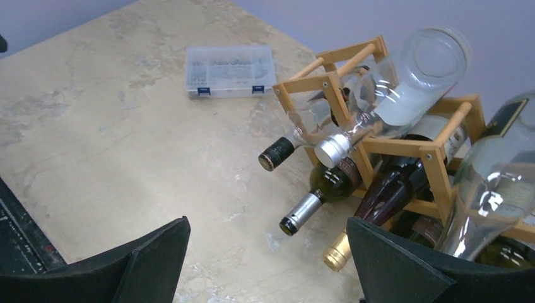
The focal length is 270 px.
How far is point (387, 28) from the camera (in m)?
0.584
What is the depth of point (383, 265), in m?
0.100
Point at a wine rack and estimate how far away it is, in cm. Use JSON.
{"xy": [461, 108], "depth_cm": 34.7}
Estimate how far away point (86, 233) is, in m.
0.455
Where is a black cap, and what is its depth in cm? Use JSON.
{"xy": [277, 153], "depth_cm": 37.6}
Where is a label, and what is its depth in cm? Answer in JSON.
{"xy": [508, 113], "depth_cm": 32.9}
